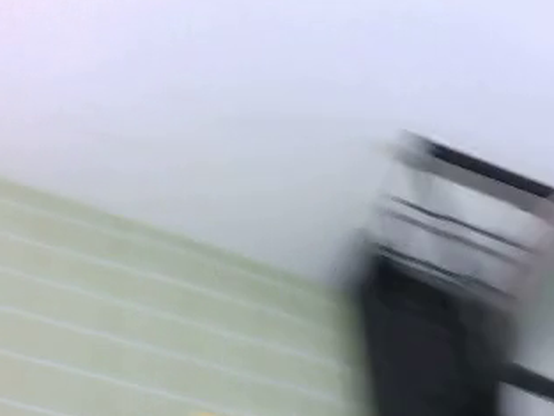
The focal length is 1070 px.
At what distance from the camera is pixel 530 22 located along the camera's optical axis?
74.8cm

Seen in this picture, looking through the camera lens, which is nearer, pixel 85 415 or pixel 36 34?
pixel 85 415

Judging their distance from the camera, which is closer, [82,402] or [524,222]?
[82,402]

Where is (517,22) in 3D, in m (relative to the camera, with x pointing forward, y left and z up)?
(0.748, -0.170, 0.132)

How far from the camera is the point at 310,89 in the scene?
2.517 feet

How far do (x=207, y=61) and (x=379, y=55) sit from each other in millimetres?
120

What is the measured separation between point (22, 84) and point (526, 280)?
370 millimetres

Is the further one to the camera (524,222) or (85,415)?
(524,222)

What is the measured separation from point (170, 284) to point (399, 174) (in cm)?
18.8

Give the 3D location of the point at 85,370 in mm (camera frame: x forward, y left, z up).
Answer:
(632, 109, -94)

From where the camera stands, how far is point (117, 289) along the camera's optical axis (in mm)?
721

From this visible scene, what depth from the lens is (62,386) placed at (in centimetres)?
61.2

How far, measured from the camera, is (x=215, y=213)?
2.641 feet

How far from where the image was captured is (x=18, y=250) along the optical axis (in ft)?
2.359

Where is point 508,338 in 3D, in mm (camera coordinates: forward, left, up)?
(633, -139, -79)

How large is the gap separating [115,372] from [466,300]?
31.2 cm

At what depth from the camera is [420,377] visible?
0.711 metres

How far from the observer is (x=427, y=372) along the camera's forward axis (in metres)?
0.723

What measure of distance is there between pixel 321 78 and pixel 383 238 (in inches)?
5.43

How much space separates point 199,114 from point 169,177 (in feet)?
0.179

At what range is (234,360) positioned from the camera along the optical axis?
2.282 ft
